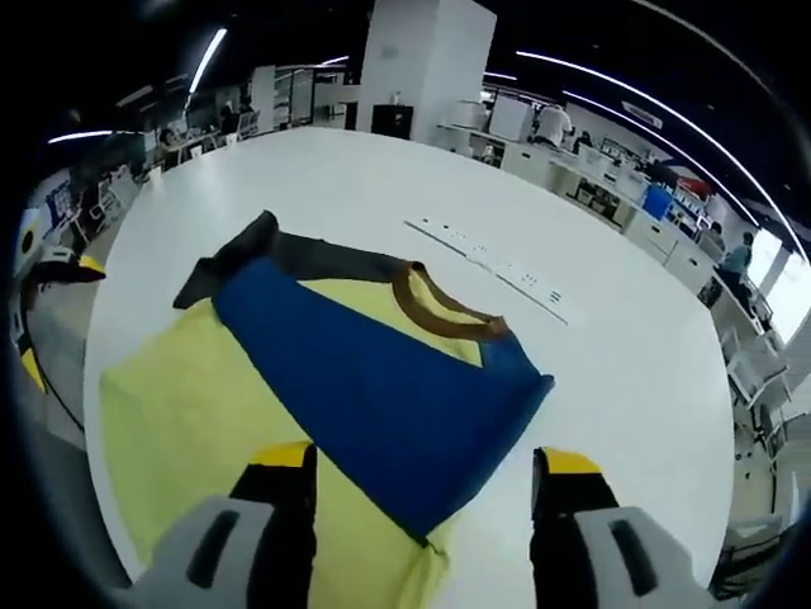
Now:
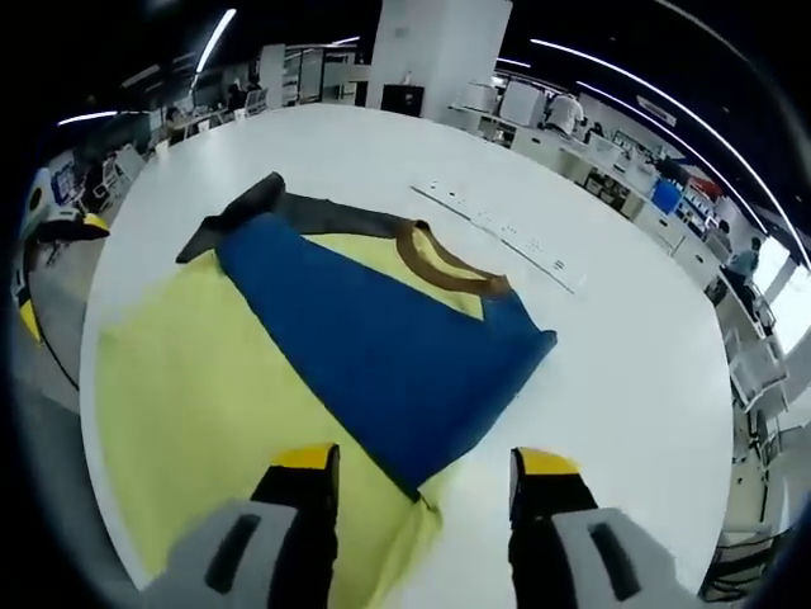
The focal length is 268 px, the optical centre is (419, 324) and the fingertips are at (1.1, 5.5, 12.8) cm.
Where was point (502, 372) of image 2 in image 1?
[502, 420]
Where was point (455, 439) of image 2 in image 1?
[458, 489]
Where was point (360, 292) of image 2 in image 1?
[358, 343]
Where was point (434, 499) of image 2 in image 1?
[441, 544]
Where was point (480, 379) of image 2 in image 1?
[481, 429]
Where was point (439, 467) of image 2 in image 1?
[445, 517]
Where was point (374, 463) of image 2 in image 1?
[382, 514]
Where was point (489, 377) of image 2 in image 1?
[489, 426]
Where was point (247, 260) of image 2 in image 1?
[244, 310]
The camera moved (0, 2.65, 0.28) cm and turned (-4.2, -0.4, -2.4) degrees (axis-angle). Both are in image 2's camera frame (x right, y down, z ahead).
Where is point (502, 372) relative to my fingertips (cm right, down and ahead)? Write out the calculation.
Same point in image 1: (502, 420)
Lens distortion: too large to triangulate
Depth by eye ≈ 19.8 cm
Right of the camera ≈ 6.4 cm
Down from the camera ≈ 3.7 cm
From the fingertips = (right, down, depth) - fingertips = (6.4, 3.7, 19.8) - (1.1, 5.5, 12.8) = (5.3, -1.8, 7.0) cm
Between the fingers? no
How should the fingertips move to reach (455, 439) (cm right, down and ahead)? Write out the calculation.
Same point in image 1: (458, 489)
Lens distortion: too large to triangulate
Depth by eye ≈ 16.0 cm
Right of the camera ≈ 2.3 cm
Down from the camera ≈ 7.4 cm
From the fingertips = (right, down, depth) - fingertips = (2.3, 7.4, 16.0) - (1.1, 5.5, 12.8) = (1.2, 1.9, 3.2) cm
Between the fingers? no
